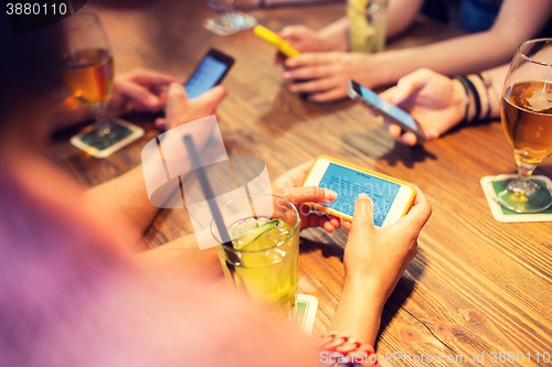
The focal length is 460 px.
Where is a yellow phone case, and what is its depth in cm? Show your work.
Location: (362, 170)
Edges: (301, 184), (415, 190)
Size in pixels = √((415 - 301)² + (190 - 184)²) = 114 px
True size ≈ 11.8 cm
Distance from the camera = focal length · true size / size in pixels = 460 · 11.8 / 114 = 47.6 cm
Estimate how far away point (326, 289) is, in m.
0.439
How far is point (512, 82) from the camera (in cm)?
46.8
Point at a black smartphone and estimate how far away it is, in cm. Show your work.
Location: (385, 108)
Edges: (348, 84), (424, 135)
Size in pixels = √((424 - 348)² + (135 - 84)²) = 92 px
True size ≈ 11.9 cm
Distance from the camera = focal length · true size / size in pixels = 460 · 11.9 / 92 = 59.5 cm
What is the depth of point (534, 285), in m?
0.424
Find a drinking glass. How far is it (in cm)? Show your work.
Location: (89, 67)
Edges: (78, 13), (102, 139)
Size in pixels = √((102 - 78)² + (139 - 13)²) = 128 px
True size ≈ 17.1 cm
Distance from the camera = focal length · true size / size in pixels = 460 · 17.1 / 128 = 61.5 cm
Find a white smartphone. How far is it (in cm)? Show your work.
Location: (359, 183)
Edges: (307, 174), (410, 205)
Size in pixels = √((410 - 307)² + (205 - 174)²) = 108 px
True size ≈ 11.4 cm
Distance from the camera = focal length · true size / size in pixels = 460 · 11.4 / 108 = 48.6 cm
